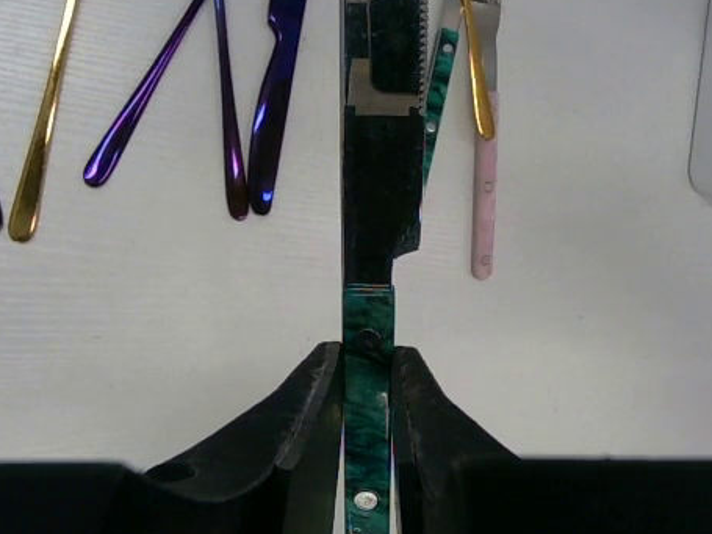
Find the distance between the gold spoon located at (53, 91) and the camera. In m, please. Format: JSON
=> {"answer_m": 0.293}
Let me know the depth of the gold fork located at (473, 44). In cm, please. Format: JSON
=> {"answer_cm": 36.8}
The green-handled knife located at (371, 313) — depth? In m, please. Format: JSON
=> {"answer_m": 0.136}
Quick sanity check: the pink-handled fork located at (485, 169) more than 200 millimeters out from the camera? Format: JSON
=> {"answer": true}
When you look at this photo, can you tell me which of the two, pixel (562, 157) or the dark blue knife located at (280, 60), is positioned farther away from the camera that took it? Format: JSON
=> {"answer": "pixel (562, 157)"}
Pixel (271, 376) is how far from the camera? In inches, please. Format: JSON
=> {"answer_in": 13.5}
